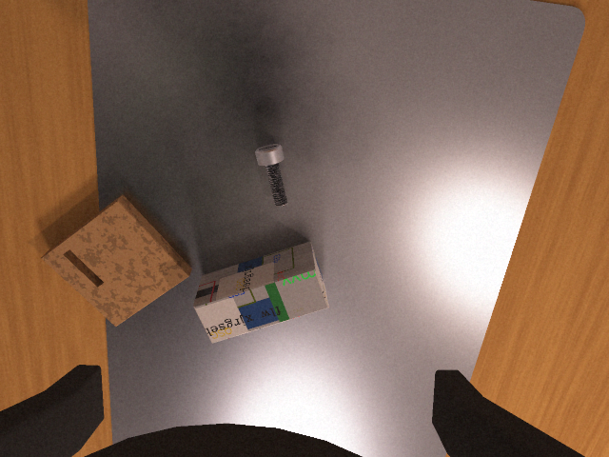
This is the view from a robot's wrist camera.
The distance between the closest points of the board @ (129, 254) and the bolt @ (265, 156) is 69 millimetres.
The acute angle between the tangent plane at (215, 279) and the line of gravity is 0°.
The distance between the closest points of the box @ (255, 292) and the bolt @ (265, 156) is 31 millimetres.
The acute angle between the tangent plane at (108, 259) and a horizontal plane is 0°.
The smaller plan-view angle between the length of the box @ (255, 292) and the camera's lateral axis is 18°.
